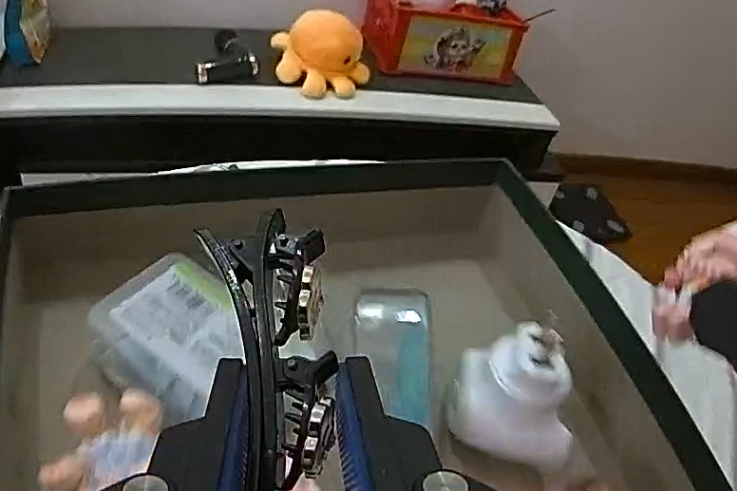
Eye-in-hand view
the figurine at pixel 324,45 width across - 17 centimetres.
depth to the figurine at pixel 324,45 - 107 centimetres.
